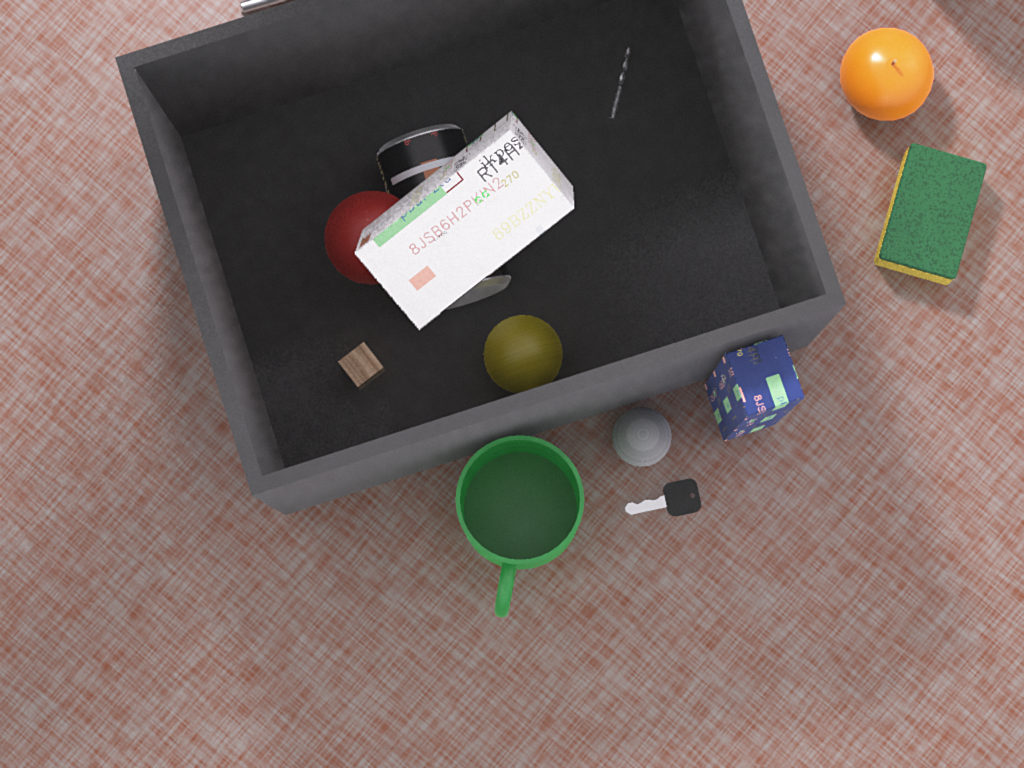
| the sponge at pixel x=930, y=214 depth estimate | 1.8 m. |
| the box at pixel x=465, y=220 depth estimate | 1.6 m. |
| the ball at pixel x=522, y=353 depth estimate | 1.7 m. |
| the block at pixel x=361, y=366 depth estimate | 1.8 m. |
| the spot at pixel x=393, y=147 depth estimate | 1.7 m. |
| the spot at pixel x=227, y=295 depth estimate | 1.8 m. |
